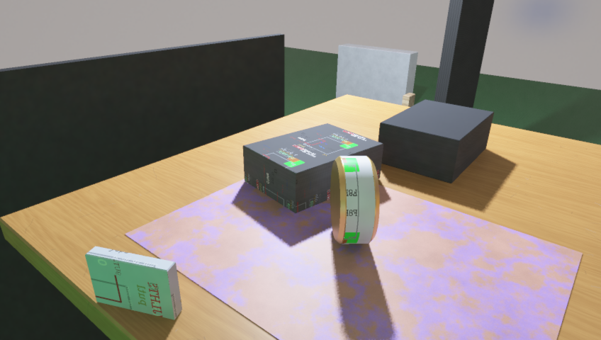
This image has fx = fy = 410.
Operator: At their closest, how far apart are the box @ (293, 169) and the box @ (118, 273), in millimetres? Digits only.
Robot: 171
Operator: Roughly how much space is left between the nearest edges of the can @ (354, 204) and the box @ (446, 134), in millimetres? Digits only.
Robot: 146
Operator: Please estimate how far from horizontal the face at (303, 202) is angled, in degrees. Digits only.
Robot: 90
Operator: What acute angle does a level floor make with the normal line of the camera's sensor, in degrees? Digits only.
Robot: 25
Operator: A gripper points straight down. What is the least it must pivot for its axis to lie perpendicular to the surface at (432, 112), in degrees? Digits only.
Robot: 0
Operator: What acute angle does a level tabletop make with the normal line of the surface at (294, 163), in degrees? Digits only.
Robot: 90
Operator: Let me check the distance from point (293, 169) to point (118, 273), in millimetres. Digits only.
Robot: 204
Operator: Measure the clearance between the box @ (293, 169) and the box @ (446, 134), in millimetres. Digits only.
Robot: 39
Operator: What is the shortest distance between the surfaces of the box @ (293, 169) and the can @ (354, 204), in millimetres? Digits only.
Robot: 27
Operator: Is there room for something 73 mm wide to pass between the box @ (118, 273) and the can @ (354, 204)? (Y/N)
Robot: Y
